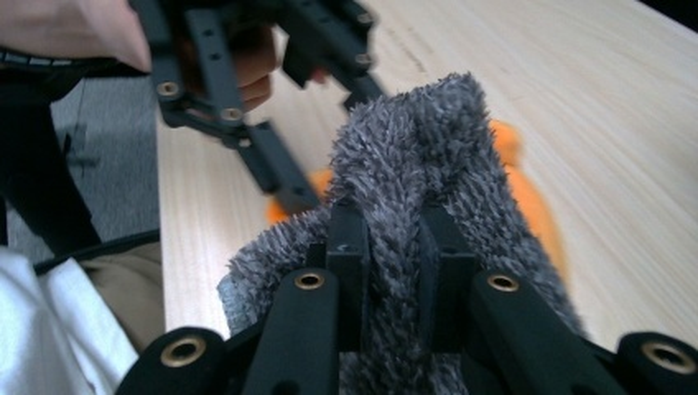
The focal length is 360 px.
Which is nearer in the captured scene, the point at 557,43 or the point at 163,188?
the point at 163,188

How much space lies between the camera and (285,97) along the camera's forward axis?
0.344m

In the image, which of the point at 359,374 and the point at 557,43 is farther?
the point at 557,43

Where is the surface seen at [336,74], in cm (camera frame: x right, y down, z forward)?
(-0.6, -5.6, 16.3)

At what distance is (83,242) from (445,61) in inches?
19.92

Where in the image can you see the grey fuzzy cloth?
[412, 165]

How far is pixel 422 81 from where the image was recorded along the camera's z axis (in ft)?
1.177

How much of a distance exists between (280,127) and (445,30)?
243 mm

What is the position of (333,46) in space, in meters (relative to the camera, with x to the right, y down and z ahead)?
(-0.007, -0.064, 0.153)

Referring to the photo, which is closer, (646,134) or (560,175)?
(560,175)

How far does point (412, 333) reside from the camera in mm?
79

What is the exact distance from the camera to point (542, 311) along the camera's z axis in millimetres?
59

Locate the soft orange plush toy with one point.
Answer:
(511, 148)

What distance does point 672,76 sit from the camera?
1.202 ft

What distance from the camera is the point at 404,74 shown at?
367mm

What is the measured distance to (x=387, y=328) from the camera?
0.079 metres

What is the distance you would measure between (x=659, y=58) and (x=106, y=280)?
59.9 centimetres

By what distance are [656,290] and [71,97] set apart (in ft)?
5.995

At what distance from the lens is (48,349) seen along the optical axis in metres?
0.245
